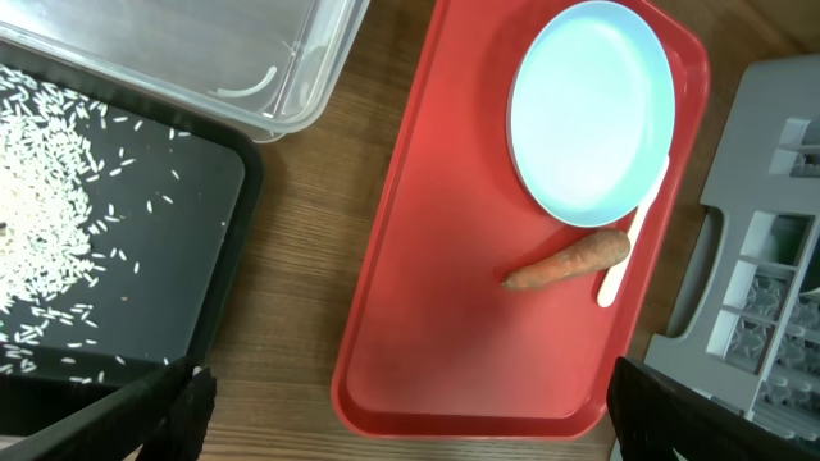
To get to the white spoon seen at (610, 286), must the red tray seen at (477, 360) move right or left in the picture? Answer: right
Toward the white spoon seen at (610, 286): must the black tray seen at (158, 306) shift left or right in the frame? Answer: right
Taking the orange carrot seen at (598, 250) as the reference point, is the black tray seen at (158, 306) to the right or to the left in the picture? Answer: left
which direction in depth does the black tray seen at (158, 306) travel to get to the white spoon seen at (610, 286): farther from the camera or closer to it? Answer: farther
